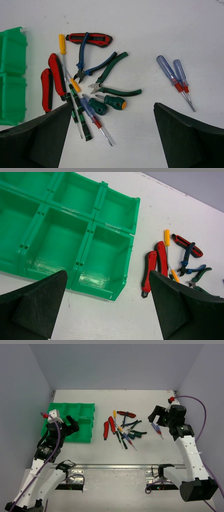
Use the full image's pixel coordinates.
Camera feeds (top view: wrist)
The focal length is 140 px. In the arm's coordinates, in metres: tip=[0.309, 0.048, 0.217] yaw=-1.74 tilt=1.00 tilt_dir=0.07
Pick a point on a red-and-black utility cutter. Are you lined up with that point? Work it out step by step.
Red-and-black utility cutter: pixel (90, 38)
Spot straight below the gripper: (142, 102)
Offset right in the image ≈ -0.143 m
Offset up in the image ≈ 0.191 m
Image right, in the arm's axes = (cos(yaw), sin(yaw)) = (cos(-1.74), sin(-1.74)) = (-0.168, -0.986)
Image up, in the arm's axes = (-sin(yaw), cos(yaw)) = (0.986, -0.168)
Move = offset right * image right + offset up * image up = -0.143 * (-0.168, -0.986) + 0.191 * (0.986, -0.168) = (0.212, 0.109) m
Goal = tip + move = (0.309, 0.048) + (0.212, 0.109) = (0.521, 0.157) m
Distance to move = sqrt(0.212^2 + 0.109^2) = 0.238 m
Lined up (within 0.02 m)? 0.238 >= 0.02, so no
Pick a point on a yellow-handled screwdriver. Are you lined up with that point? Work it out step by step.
Yellow-handled screwdriver: pixel (62, 44)
Spot straight below the gripper: (142, 102)
Offset right in the image ≈ -0.249 m
Offset up in the image ≈ 0.190 m
Image right, in the arm's axes = (cos(yaw), sin(yaw)) = (cos(-1.74), sin(-1.74)) = (-0.168, -0.986)
Image up, in the arm's axes = (-sin(yaw), cos(yaw)) = (0.986, -0.168)
Move = offset right * image right + offset up * image up = -0.249 * (-0.168, -0.986) + 0.190 * (0.986, -0.168) = (0.229, 0.214) m
Goal = tip + move = (0.309, 0.048) + (0.229, 0.214) = (0.538, 0.262) m
Distance to move = sqrt(0.229^2 + 0.214^2) = 0.313 m
Lined up (within 0.02 m)? 0.313 >= 0.02, so no
